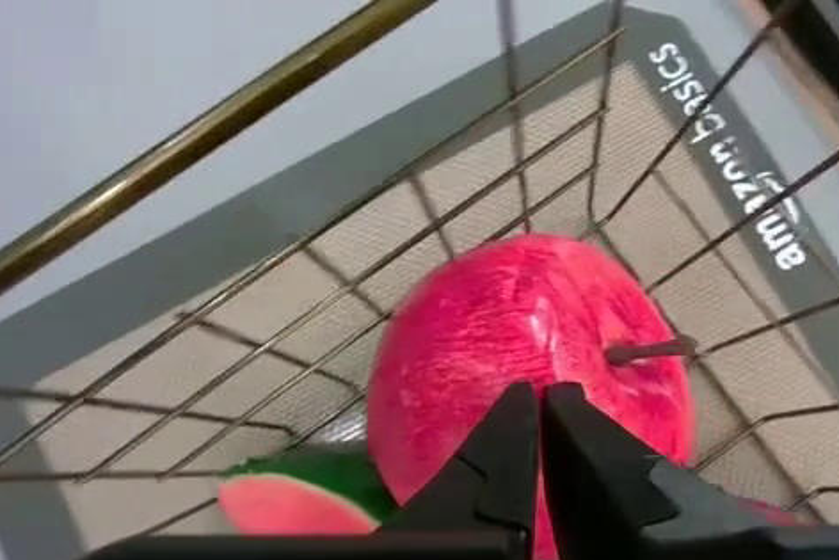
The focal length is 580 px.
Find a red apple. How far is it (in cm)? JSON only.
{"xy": [514, 317], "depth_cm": 12.6}
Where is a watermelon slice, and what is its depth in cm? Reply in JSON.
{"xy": [311, 491], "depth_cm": 16.6}
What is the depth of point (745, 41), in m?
0.211
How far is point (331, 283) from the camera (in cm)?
20.4
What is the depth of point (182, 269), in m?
0.205
